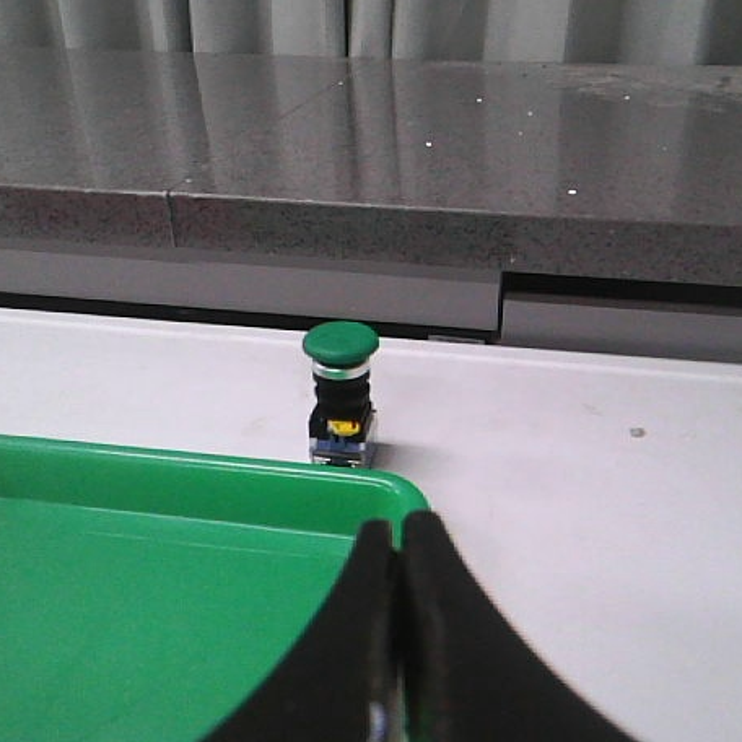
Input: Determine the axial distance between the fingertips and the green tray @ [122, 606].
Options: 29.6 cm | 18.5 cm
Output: 18.5 cm
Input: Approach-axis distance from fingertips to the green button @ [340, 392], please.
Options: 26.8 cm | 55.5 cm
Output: 26.8 cm
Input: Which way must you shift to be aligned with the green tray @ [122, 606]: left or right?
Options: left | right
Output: left
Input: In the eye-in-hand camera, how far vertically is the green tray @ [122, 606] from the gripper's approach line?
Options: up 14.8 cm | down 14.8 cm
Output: down 14.8 cm
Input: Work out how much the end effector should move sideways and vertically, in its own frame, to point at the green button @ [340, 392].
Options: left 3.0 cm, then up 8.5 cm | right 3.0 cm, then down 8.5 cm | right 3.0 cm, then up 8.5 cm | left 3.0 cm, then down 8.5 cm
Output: left 3.0 cm, then down 8.5 cm
